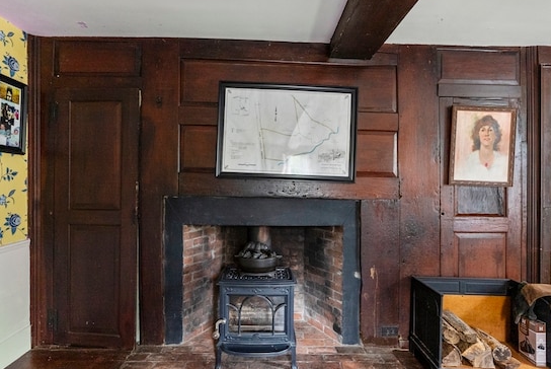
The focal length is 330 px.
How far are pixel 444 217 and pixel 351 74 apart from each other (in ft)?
4.03

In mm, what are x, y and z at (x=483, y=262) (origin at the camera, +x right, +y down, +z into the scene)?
(1514, 565, 2407)

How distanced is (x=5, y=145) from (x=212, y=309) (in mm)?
1855

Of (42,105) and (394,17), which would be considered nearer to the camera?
(394,17)

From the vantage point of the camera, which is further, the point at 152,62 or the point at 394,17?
the point at 152,62

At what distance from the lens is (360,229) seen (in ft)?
7.88

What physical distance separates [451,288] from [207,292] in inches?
72.0

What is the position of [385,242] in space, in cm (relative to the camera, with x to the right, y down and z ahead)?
(79, 42, 240)

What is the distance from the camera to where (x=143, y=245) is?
2337 millimetres

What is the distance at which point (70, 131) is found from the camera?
2364 mm

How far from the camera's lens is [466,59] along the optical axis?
2.43 metres

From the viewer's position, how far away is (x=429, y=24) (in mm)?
2145

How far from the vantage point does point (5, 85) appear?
7.00ft

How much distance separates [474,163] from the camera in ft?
7.83

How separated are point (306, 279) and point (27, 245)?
210cm

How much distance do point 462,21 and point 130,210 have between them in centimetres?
251

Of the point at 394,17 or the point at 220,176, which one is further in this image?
the point at 220,176

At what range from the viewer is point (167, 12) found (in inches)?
80.6

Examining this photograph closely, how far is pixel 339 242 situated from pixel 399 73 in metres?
1.30

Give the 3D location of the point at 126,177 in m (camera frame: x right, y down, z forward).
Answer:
(-1.05, -0.05, 2.34)

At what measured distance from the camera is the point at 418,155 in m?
2.40
